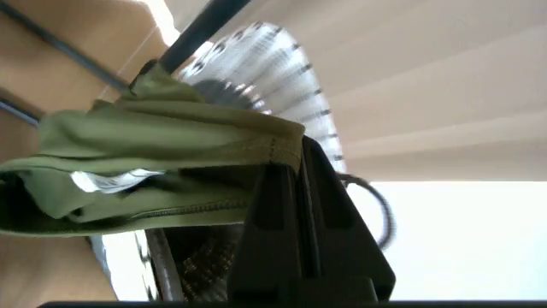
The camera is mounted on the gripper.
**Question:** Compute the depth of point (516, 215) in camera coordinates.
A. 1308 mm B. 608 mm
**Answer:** B. 608 mm

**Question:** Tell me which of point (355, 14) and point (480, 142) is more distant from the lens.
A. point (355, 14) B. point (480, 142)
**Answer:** B. point (480, 142)

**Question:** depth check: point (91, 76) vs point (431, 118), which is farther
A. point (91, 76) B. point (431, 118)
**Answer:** B. point (431, 118)

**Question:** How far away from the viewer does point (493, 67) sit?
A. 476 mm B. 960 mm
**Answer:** A. 476 mm

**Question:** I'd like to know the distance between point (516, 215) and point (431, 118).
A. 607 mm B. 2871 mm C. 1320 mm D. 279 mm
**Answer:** D. 279 mm

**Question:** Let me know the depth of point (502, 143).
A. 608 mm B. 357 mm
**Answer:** A. 608 mm

